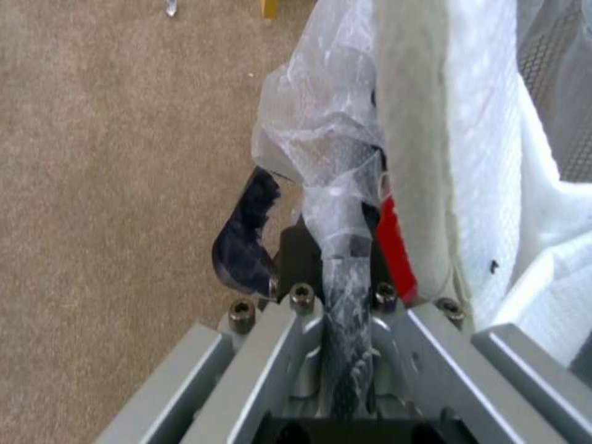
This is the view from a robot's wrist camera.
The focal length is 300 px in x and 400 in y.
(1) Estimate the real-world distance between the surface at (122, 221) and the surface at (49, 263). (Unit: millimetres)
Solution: 91 mm
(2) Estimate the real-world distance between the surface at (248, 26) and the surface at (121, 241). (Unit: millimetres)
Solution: 359 mm
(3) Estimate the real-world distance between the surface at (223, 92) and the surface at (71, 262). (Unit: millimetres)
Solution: 286 mm
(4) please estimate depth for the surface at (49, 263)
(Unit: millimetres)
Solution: 376 mm
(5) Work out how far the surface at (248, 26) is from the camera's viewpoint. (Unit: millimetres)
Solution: 552 mm
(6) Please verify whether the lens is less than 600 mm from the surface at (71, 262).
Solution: yes
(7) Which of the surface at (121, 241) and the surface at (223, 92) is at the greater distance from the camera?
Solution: the surface at (223, 92)
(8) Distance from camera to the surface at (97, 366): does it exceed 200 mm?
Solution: yes
